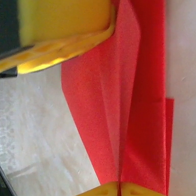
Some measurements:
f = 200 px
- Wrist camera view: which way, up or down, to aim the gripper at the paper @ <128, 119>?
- up
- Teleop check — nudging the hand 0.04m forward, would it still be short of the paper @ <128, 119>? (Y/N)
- N
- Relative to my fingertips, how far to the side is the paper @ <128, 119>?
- 0.005m to the right
